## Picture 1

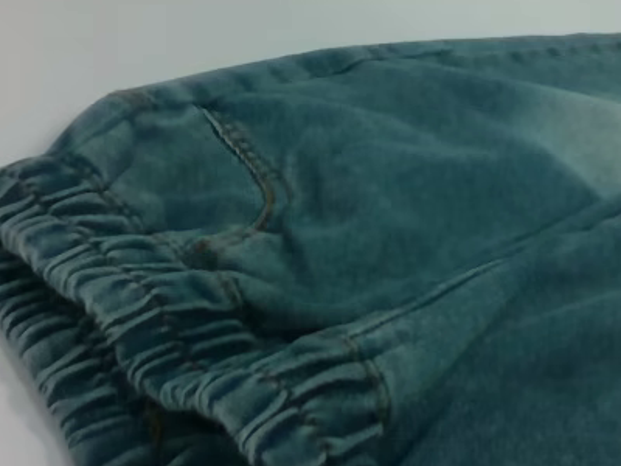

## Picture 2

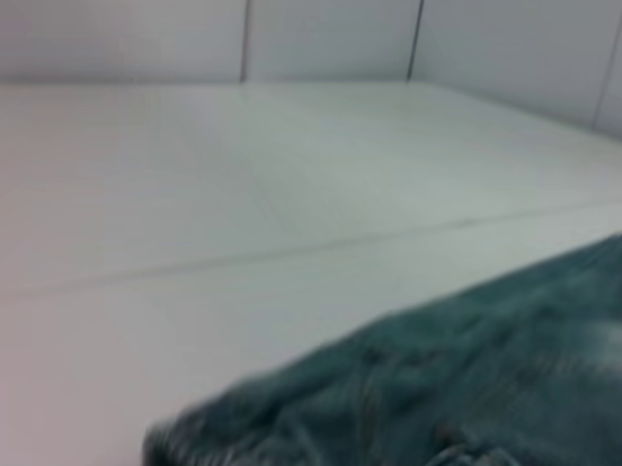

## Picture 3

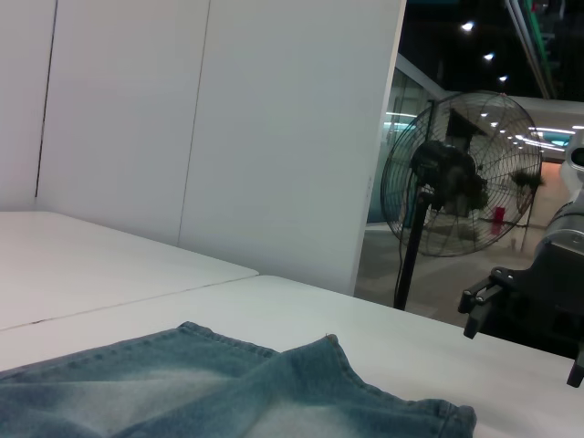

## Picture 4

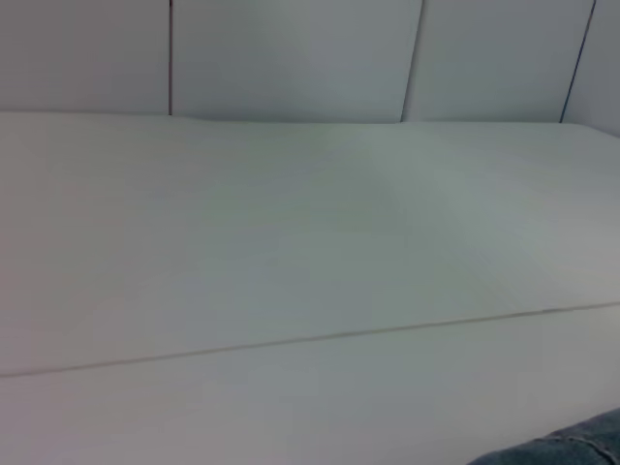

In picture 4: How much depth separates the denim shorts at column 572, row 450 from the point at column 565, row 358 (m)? Roughly 0.103m farther from the camera.
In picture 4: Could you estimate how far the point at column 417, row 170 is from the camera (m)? Close to 0.767m.
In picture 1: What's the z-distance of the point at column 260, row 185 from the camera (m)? The point at column 260, row 185 sits about 0.319m away.
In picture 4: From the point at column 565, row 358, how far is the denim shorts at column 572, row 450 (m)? ~0.114m
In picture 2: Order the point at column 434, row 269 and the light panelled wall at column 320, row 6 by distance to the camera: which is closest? The point at column 434, row 269 is in front.
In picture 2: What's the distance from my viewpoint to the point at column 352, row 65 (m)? About 1.200m.
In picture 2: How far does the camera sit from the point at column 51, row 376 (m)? That's 0.342m.
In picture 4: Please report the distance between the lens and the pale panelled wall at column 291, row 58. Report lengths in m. Roughly 0.879m from the viewpoint.
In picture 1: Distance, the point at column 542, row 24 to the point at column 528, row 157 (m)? ~0.214m
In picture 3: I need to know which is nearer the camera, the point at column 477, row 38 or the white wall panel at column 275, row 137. It's the white wall panel at column 275, row 137.
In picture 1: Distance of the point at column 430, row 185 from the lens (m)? Close to 0.342m.
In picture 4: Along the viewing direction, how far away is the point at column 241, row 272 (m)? 0.468m.
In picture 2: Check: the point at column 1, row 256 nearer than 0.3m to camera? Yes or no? No
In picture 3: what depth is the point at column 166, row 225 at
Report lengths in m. Its depth is about 1.162m.
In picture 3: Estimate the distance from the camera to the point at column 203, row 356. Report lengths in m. Looks like 0.556m.
